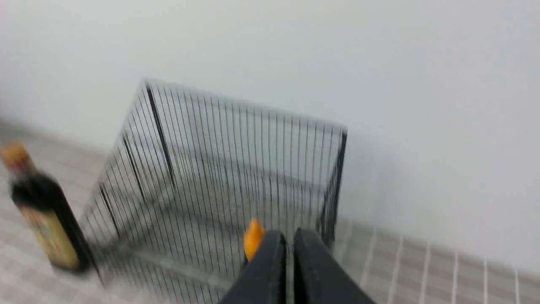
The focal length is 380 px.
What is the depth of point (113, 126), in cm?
87.6
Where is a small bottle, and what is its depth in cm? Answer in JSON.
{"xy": [38, 197], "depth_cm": 57.8}
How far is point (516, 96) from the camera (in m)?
0.500
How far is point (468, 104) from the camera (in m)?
0.529
